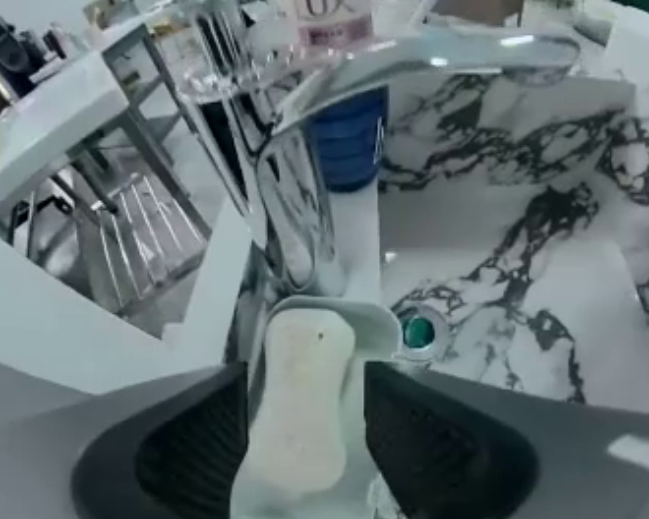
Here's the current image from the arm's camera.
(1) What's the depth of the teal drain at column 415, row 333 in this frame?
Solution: 0.310 m
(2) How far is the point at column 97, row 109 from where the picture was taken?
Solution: 0.424 m
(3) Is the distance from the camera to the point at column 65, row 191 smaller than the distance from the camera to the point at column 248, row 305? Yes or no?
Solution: no
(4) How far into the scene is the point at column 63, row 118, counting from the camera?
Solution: 0.410 m
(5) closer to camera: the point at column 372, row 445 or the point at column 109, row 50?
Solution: the point at column 372, row 445
